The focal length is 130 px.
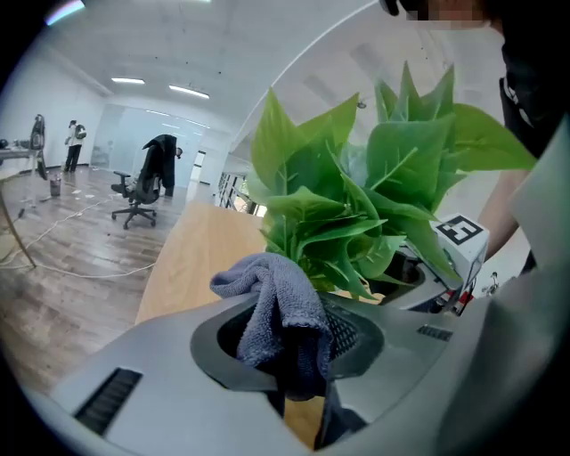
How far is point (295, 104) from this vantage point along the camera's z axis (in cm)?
309.9

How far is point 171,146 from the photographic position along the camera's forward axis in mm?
1122

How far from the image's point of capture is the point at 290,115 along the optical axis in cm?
362.4

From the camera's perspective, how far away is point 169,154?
1.153m
